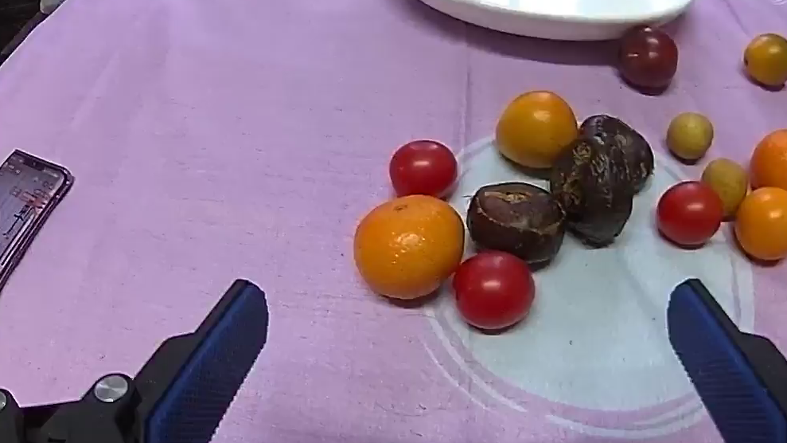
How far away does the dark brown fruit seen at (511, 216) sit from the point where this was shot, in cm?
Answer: 19.2 cm
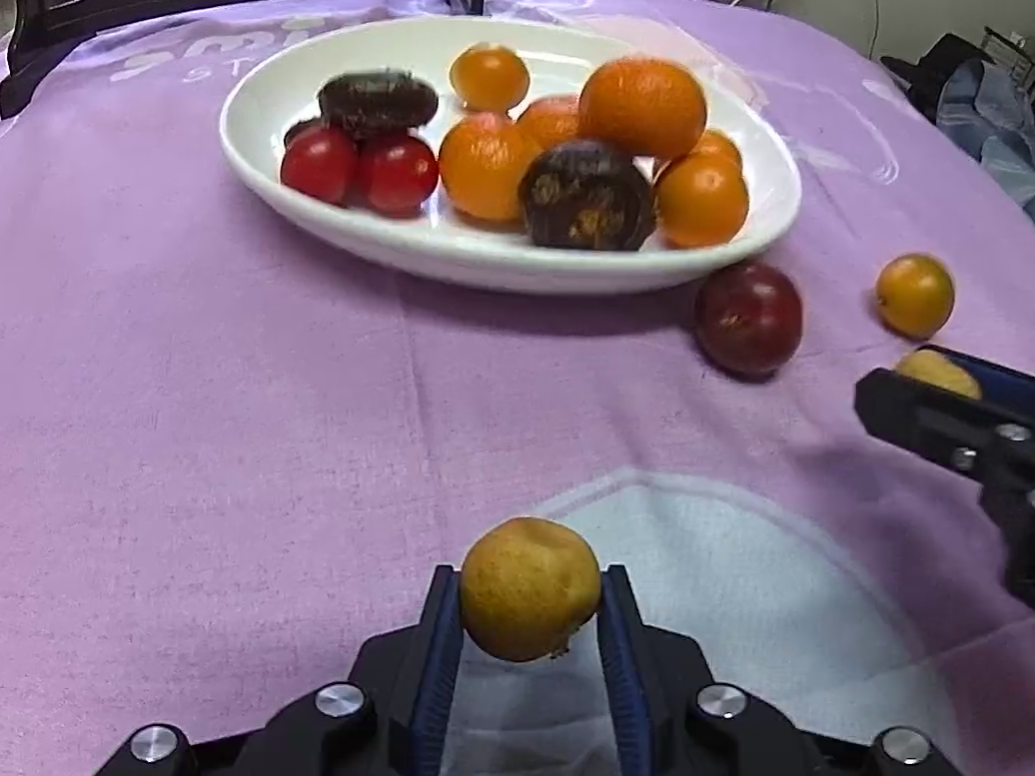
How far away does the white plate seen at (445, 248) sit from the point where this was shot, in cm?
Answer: 16.3 cm
